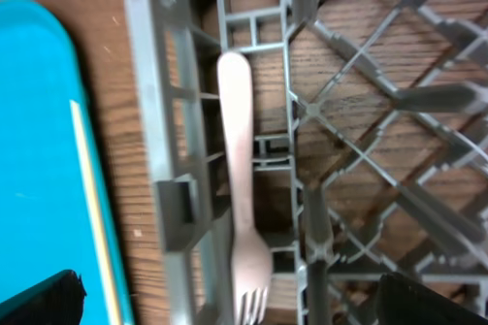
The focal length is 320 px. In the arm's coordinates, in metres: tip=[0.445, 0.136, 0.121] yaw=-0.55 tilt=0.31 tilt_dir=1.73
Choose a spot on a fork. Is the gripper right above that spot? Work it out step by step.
Fork: at (252, 258)
Spot straight below the gripper: (267, 191)
Gap right in the image ~ -0.004 m
Gap up in the image ~ -0.027 m
Image right, in the arm's axes = (cos(yaw), sin(yaw)) = (cos(-0.55), sin(-0.55)) = (0.853, -0.523)
Image up, in the arm's axes = (-sin(yaw), cos(yaw)) = (0.523, 0.853)
Move = gap right * image right + gap up * image up = -0.004 * (0.853, -0.523) + (-0.027) * (0.523, 0.853) = (-0.018, -0.021) m
Target = tip + move = (0.445, 0.136) + (-0.018, -0.021) = (0.427, 0.115) m
Length of the move = sqrt((-0.018)**2 + (-0.021)**2) = 0.028 m
Lined up (within 0.02 m)? 0.028 >= 0.02, so no
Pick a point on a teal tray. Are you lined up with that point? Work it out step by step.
Teal tray: at (11, 210)
Spot straight below the gripper: (267, 191)
Gap right in the image ~ -0.220 m
Gap up in the image ~ -0.030 m
Image right, in the arm's axes = (cos(yaw), sin(yaw)) = (cos(-0.55), sin(-0.55)) = (0.853, -0.523)
Image up, in the arm's axes = (-sin(yaw), cos(yaw)) = (0.523, 0.853)
Move = gap right * image right + gap up * image up = -0.220 * (0.853, -0.523) + (-0.030) * (0.523, 0.853) = (-0.203, 0.089) m
Target = tip + move = (0.445, 0.136) + (-0.203, 0.089) = (0.242, 0.225) m
Length of the move = sqrt((-0.203)**2 + 0.089**2) = 0.222 m
Lined up (within 0.02 m)? 0.222 >= 0.02, so no
